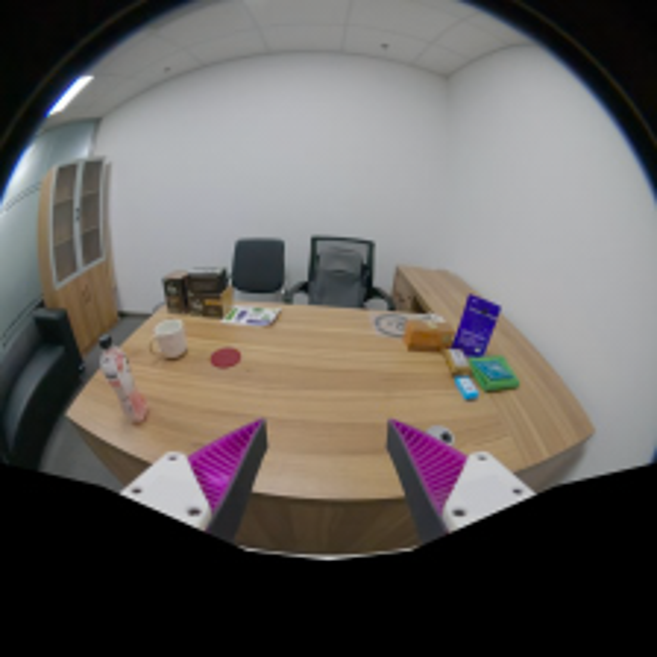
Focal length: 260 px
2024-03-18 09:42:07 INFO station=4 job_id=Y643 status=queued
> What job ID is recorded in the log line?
Y643
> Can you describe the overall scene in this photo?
A two-fingered gripper with magenta ridged pads reaches over a wooden desk in an office with plain white walls. Various items sit on the desk, including a mug, a bottle, dark boxes and several colourful packages. Two dark office chairs stand behind it, with a cabinet and a black seat off to the left.
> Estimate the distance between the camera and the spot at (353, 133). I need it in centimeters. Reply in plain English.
About 152.5 cm from the camera.
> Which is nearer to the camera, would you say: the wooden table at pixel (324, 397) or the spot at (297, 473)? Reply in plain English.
The spot at (297, 473) is in front.
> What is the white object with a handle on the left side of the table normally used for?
It is normally used for drinking hot or cold beverages.
